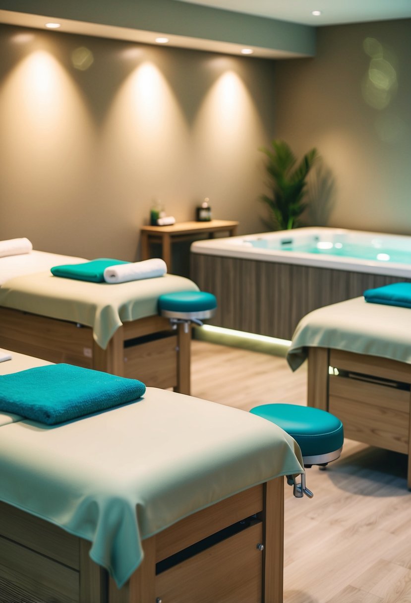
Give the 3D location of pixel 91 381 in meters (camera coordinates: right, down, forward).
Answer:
(-0.29, 0.20, 1.91)

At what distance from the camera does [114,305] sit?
3064 millimetres

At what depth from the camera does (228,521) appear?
5.54 feet

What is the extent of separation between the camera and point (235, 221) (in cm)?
563

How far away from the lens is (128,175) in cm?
482

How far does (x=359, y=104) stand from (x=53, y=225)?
8.24 ft

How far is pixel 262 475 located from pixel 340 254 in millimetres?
3794

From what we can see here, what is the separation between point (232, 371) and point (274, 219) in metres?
2.05

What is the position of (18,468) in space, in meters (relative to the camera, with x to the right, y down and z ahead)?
(-0.40, 0.36, 1.58)

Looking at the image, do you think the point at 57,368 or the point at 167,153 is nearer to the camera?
the point at 57,368

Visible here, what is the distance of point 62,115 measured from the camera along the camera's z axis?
14.4 ft

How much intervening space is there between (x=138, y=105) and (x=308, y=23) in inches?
58.6

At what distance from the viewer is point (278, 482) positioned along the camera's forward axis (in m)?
1.78

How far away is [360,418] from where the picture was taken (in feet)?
9.51

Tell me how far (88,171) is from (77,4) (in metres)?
1.03

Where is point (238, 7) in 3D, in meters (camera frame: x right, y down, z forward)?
(0.20, -1.84, 4.66)

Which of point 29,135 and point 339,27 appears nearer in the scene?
point 29,135

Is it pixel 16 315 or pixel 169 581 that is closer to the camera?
pixel 169 581

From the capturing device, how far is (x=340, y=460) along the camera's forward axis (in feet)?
10.1

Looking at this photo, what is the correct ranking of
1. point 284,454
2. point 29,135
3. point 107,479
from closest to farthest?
point 107,479 < point 284,454 < point 29,135

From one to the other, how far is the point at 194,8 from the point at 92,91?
2.62 ft

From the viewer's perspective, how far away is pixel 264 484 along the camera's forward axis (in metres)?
1.75

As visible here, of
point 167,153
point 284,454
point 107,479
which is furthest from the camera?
point 167,153
